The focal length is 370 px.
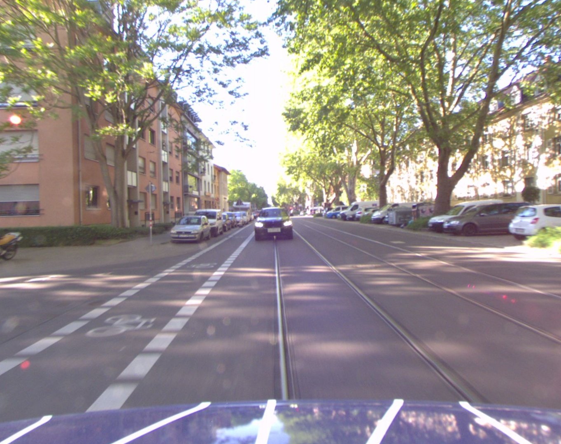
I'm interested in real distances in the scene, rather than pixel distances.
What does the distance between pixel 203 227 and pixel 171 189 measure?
19.2 metres

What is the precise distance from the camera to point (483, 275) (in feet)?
28.3

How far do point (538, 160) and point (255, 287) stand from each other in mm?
33662

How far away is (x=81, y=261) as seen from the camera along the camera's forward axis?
1341 cm

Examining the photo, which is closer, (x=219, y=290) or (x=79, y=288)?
(x=219, y=290)

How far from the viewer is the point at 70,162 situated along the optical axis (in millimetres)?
19482

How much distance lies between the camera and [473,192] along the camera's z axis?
4354cm

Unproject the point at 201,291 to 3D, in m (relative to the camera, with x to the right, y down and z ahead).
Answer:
(-1.67, 1.44, 7.90)

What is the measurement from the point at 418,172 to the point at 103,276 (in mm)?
56216

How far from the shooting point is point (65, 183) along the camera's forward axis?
1952 cm

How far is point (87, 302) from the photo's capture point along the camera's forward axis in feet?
23.5

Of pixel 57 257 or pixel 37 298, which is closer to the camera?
pixel 37 298

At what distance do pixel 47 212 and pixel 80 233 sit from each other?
538cm

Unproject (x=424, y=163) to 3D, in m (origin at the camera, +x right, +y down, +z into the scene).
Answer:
(21.54, -8.80, 56.62)

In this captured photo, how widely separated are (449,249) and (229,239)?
12690mm

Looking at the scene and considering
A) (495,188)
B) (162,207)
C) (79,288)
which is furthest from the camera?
(495,188)

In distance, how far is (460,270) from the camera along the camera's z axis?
369 inches

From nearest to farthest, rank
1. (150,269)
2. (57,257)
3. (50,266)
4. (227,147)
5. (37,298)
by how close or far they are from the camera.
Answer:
1. (37,298)
2. (150,269)
3. (50,266)
4. (57,257)
5. (227,147)

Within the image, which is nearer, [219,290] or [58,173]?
[219,290]

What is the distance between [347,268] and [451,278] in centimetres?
261

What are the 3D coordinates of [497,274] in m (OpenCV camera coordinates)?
(4.95, 1.19, 8.70)

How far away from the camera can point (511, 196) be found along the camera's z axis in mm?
36273

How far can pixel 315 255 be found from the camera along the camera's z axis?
13.0 meters
